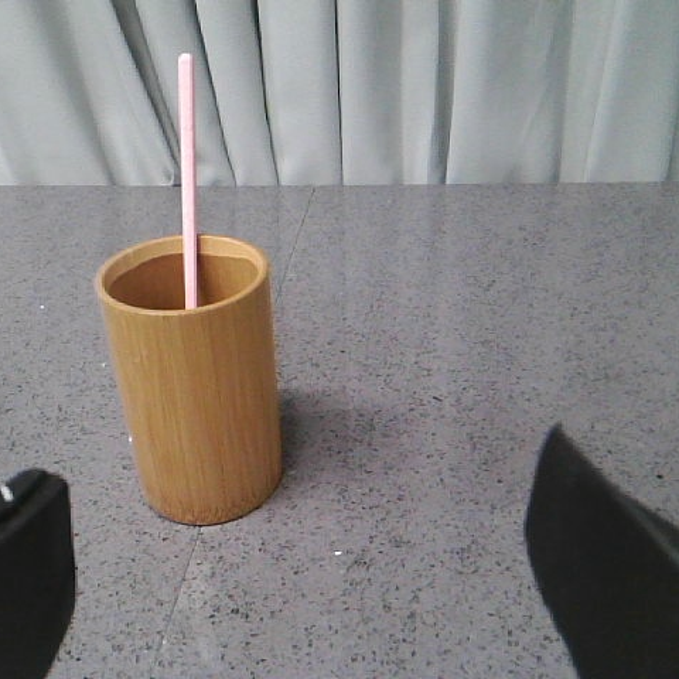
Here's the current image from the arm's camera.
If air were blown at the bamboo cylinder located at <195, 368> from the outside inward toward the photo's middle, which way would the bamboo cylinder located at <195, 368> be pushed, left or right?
right
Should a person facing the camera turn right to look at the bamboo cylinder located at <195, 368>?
yes
